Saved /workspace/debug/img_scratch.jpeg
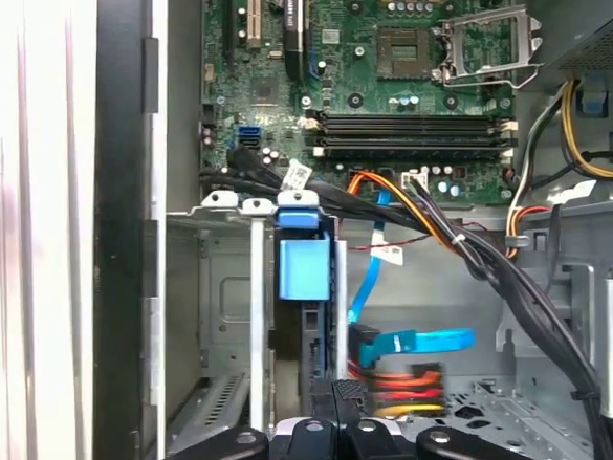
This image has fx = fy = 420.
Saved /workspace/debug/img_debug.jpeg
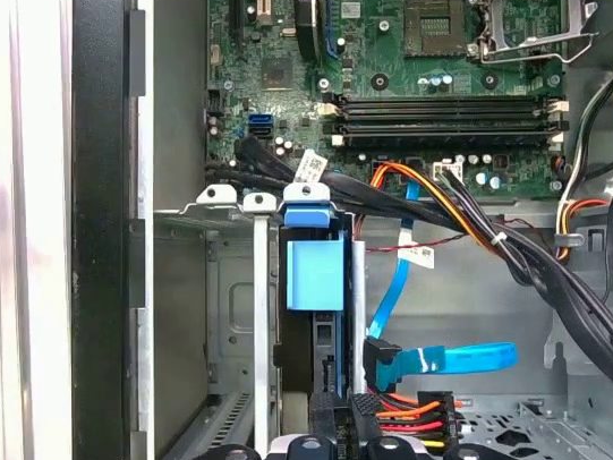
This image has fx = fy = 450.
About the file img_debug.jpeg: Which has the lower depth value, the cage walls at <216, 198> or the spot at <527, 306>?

The cage walls at <216, 198>

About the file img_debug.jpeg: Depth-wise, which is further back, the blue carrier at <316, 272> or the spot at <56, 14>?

The spot at <56, 14>

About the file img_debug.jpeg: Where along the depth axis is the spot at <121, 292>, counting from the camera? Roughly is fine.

16 centimetres

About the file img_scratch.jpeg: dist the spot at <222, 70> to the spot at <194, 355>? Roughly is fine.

22 centimetres

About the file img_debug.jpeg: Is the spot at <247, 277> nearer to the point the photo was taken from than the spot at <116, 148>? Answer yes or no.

No

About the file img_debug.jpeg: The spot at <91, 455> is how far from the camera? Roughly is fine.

15 centimetres

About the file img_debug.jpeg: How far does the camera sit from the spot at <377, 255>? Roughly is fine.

32 centimetres

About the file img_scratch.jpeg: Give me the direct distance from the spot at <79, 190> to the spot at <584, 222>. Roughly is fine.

37 centimetres

